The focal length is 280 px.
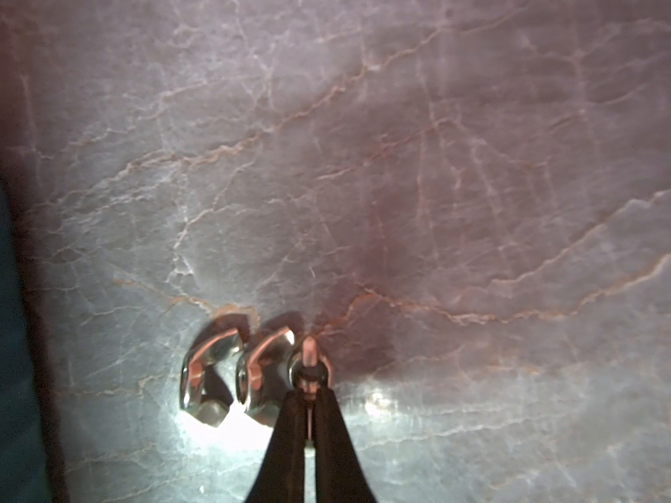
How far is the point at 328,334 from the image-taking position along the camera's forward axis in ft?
0.321

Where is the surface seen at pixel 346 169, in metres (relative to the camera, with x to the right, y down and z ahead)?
(0.003, -0.025, 0.091)

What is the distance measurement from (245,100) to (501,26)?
0.260 ft

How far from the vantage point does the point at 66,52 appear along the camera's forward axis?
78mm

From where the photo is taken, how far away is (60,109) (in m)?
0.080

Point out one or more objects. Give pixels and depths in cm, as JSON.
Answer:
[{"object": "wing nut", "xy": [309, 348], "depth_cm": 9.6}]

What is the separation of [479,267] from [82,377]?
0.469 ft

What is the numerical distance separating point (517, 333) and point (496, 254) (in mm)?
27

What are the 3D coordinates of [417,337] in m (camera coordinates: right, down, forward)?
(0.028, 0.027, 0.101)

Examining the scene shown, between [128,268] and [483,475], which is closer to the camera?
[128,268]

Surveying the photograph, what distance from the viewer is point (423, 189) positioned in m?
0.094

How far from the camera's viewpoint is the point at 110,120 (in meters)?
0.082

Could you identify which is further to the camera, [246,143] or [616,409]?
[616,409]

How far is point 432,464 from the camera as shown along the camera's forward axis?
10.8 centimetres

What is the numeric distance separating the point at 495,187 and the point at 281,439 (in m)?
0.094

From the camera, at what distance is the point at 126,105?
8.2 centimetres

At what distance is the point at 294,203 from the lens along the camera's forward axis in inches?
3.57
